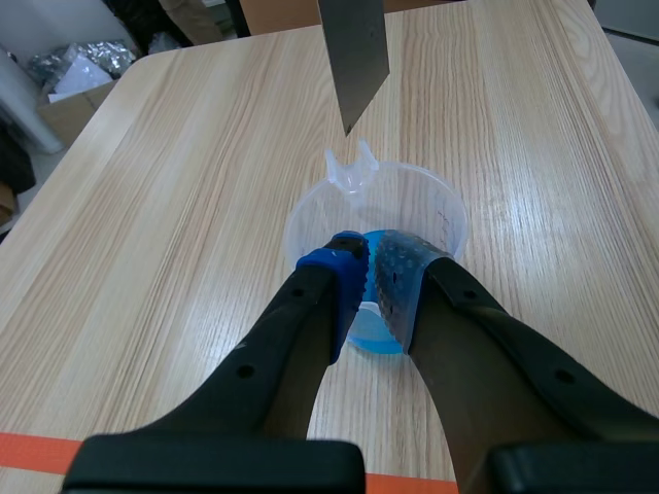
Can you tell how far the spot at (406,430) is from the camera? (Unit: centimeters) Digits only.
22.6
Between the spot at (264,226) and the spot at (290,396), how far is it? (Unit: centimeters) Digits only.
28.0
nearer the camera? the spot at (264,226) or the spot at (80,173)
spot at (264,226)
Which is more close to camera, the spot at (562,115) or the spot at (290,396)?
spot at (290,396)
How far away does the spot at (386,384) sit from the point where this was shot? (Unit: centimeters) Digits only.
24.4
how far away is the spot at (577,179) from the spot at (406,430)
(Unit: centimeters) Digits only.
22.6
Give the depth of the spot at (577,179) relative to the camera. (Unit: centimeters) Digits only.
30.4
